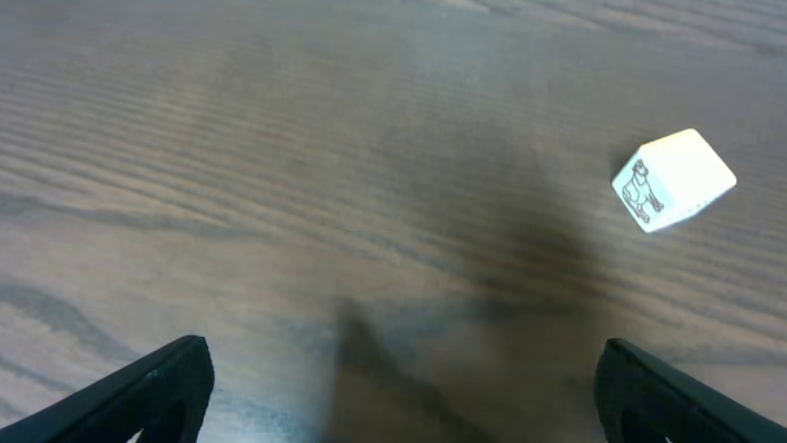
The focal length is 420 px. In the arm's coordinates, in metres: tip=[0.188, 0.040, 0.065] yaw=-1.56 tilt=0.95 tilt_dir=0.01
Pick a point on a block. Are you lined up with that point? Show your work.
Block: at (675, 176)
Where the gripper would land, going straight down: (399, 392)
Offset right in the image ≈ 0.115 m
Offset up in the image ≈ 0.080 m
Image right, in the arm's axes = (cos(yaw), sin(yaw)) = (cos(-1.56), sin(-1.56)) = (0.011, -1.000)
Image up, in the arm's axes = (-sin(yaw), cos(yaw)) = (1.000, 0.011)
Move = offset right × image right + offset up × image up = 0.115 × (0.011, -1.000) + 0.080 × (1.000, 0.011) = (0.081, -0.114) m
Target = tip + move = (0.188, 0.040) + (0.081, -0.114) = (0.269, -0.074) m
Distance to move = √(0.081² + (-0.114)²) = 0.140 m
Lined up (within 0.02 m)? 0.140 ≥ 0.02, so no
